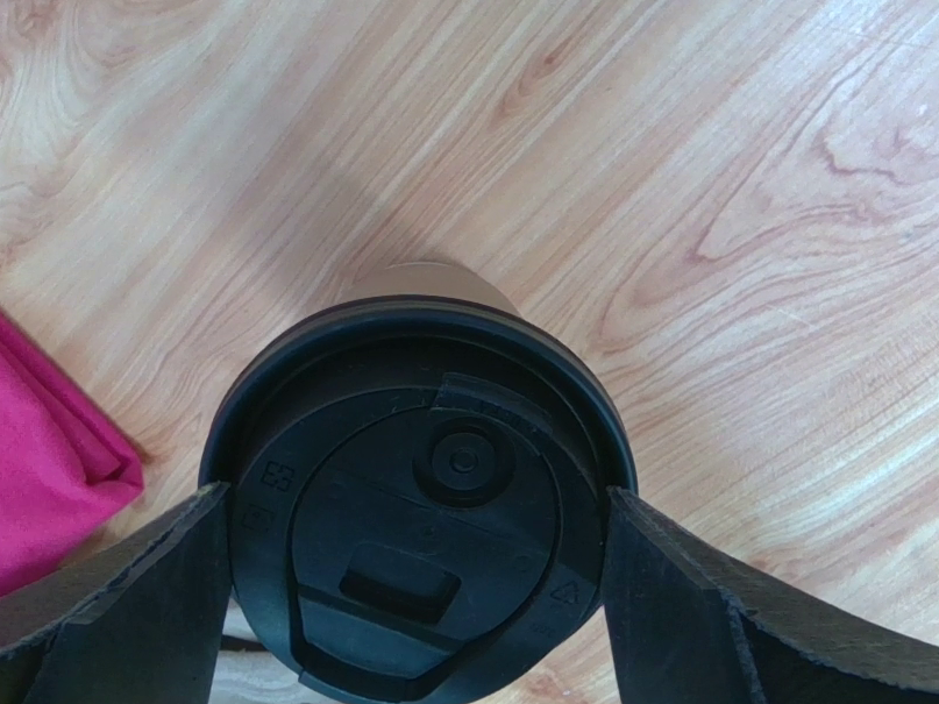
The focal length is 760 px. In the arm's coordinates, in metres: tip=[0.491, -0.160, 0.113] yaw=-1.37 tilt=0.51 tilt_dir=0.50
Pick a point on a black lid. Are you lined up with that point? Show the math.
Black lid: pixel (420, 503)
Where the gripper would land: (418, 510)
Error right in the image ≈ 0.002 m
Error up in the image ≈ 0.007 m
Image right, in the arm's axes = (cos(yaw), sin(yaw)) = (cos(-1.37), sin(-1.37)) = (0.199, -0.980)
Image up, in the arm's axes = (-sin(yaw), cos(yaw)) = (0.980, 0.199)
Move = error right * image right + error up * image up = 0.002 * (0.199, -0.980) + 0.007 * (0.980, 0.199) = (0.007, -0.001) m
Target = tip + move = (0.491, -0.160) + (0.007, -0.001) = (0.498, -0.161) m
Distance to move = sqrt(0.007^2 + (-0.001)^2) = 0.007 m
Lined up (within 0.02 m)? 0.007 < 0.02, so yes
